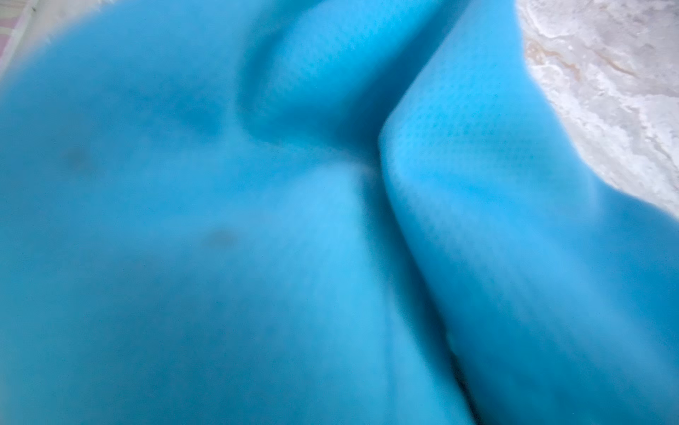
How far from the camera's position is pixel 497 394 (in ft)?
0.208

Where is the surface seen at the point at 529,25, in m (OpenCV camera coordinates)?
(0.114, -0.101, 0.141)

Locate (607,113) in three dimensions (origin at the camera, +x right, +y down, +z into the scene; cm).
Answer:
(16.6, -5.4, 14.5)

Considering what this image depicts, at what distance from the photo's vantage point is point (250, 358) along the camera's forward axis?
0.190ft

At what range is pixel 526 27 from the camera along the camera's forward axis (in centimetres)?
14.1

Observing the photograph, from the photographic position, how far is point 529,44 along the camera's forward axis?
5.54 inches

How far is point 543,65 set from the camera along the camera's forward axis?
141mm

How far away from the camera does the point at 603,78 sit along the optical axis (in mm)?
145

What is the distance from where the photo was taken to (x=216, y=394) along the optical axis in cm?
5.6

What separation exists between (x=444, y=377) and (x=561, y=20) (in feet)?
0.651

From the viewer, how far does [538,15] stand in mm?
141

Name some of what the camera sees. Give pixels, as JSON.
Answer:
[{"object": "cloth", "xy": [462, 128]}]

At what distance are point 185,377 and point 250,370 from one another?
16 millimetres

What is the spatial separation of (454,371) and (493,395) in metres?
0.010
